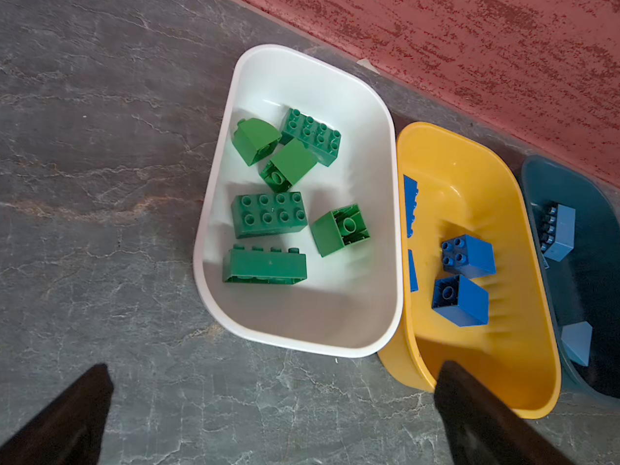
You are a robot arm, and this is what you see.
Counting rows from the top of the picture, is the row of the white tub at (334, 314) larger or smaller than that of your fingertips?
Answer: Smaller.
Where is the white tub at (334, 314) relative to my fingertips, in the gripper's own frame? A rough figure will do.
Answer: 6cm right; 13cm down; 15cm forward.
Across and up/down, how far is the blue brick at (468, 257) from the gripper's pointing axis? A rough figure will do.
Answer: 20cm right; 12cm down.
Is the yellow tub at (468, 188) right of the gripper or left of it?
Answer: Right.
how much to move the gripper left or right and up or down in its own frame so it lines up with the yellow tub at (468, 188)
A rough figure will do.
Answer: 24cm right; 9cm down.
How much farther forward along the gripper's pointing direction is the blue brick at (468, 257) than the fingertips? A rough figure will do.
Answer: Approx. 21cm.
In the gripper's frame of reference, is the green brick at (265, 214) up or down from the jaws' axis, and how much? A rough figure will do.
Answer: 6cm down.
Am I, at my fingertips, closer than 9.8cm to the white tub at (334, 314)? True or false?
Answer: False.
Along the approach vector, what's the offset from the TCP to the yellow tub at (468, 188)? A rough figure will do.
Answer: Approx. 30cm.
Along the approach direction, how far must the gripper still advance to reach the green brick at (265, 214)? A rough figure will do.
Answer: Approx. 19cm.
